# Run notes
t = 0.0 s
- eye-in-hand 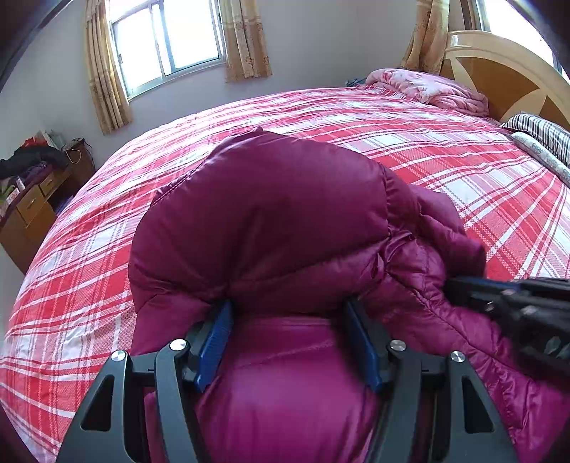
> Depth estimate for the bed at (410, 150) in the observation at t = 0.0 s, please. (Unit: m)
0.298
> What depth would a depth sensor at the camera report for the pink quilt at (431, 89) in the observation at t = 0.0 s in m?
0.586
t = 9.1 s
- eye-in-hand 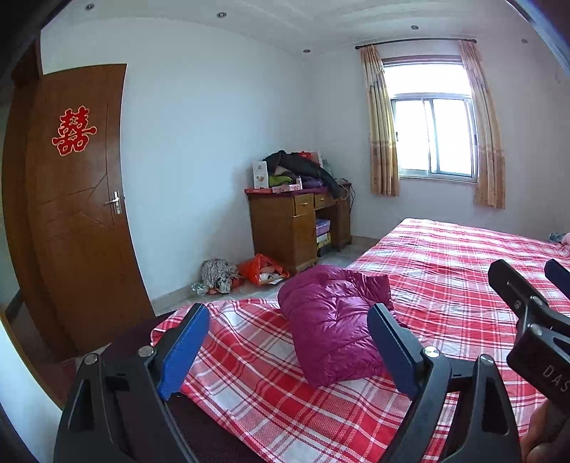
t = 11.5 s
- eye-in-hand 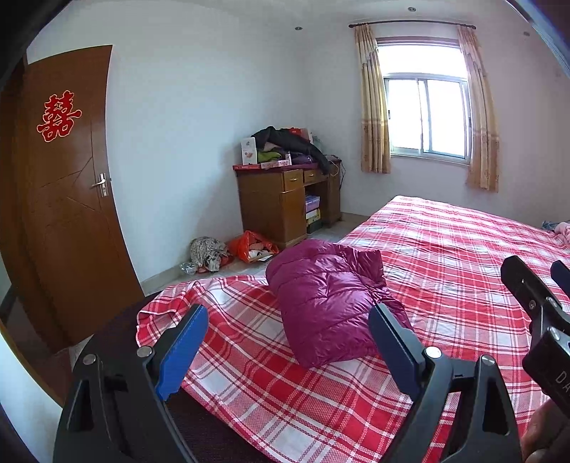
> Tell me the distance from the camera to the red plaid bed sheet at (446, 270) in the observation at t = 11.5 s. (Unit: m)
0.540
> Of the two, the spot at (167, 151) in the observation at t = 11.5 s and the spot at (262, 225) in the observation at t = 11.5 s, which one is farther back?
spot at (262, 225) in the observation at t = 11.5 s
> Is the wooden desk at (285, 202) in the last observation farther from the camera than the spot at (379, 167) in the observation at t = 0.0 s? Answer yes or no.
yes
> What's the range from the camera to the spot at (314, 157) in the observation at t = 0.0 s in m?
0.098
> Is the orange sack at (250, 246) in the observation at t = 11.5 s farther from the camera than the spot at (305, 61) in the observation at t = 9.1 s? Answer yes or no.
no
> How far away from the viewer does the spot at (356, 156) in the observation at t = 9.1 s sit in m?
2.345
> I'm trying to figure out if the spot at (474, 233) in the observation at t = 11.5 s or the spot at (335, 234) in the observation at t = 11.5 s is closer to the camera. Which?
spot at (474, 233) in the observation at t = 11.5 s
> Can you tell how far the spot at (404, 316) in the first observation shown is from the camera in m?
0.099
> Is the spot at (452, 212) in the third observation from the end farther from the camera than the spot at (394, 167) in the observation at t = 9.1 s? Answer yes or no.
no
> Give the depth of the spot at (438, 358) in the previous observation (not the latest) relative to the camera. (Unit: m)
0.066
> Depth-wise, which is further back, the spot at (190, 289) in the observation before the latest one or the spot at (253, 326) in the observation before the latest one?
spot at (190, 289) in the observation before the latest one
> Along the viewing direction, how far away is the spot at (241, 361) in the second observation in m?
0.390
